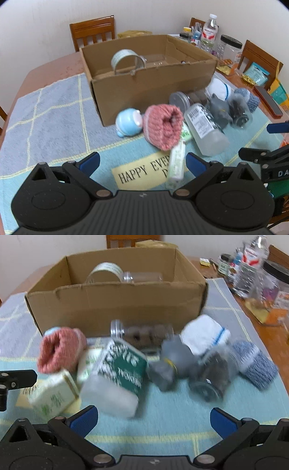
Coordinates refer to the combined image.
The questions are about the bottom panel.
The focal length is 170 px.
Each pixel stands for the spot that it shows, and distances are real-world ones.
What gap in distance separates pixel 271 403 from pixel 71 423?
26.8 cm

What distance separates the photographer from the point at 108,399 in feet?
0.592

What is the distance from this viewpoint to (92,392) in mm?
174

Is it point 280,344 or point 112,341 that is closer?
point 112,341

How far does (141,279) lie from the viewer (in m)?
0.382

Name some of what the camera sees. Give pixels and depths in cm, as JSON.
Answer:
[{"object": "white rolled cloth", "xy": [204, 334], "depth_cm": 25.4}, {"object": "blue knitted roll", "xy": [253, 363], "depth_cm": 20.6}, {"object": "grey toy", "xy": [172, 363], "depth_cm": 21.7}, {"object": "white carton", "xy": [53, 394], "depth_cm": 18.5}]

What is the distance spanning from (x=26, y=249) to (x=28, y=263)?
0.132m

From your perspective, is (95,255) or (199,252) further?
(199,252)

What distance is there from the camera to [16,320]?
358 millimetres

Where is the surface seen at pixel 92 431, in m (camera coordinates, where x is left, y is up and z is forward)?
(0.065, -0.095, 0.192)

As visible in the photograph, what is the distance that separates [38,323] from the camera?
0.266m

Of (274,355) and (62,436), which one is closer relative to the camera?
(62,436)

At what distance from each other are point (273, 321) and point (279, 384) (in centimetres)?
18.7

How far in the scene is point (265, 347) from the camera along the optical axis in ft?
0.953

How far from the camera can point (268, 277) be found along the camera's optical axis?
28.7 cm

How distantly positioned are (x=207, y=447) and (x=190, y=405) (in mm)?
60

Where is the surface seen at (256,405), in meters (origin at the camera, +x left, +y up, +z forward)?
(-0.163, -0.075, 0.208)

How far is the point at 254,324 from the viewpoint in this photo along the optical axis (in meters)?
0.344
